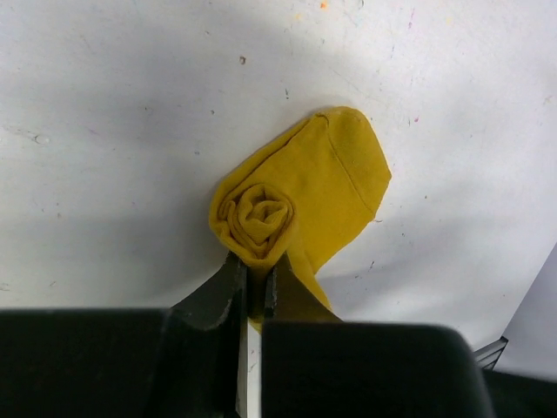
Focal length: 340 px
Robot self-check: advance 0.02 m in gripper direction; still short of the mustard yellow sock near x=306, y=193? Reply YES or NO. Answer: YES
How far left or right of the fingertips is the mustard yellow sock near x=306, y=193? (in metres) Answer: right 0.020 m
